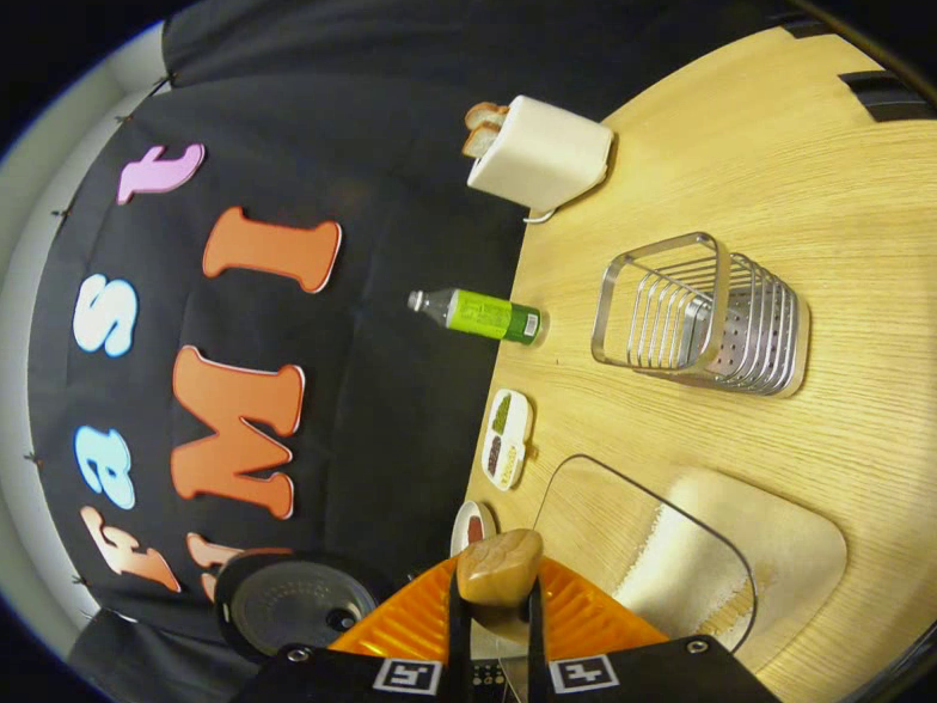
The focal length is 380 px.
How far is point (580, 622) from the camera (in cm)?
8.8
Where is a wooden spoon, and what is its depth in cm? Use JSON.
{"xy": [497, 570], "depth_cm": 10.4}
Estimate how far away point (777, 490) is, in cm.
18.2
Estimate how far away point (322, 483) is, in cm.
75.8
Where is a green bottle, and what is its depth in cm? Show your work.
Position in the image: (478, 312)
Opposite edges: (409, 297), (539, 330)
Span in the image = √((539 − 409)² + (330 − 297)²) = 134 px
Actual span ≈ 19.6 cm
Distance = focal length × actual span ÷ span in the image = 380 × 19.6 ÷ 134 = 55.6 cm
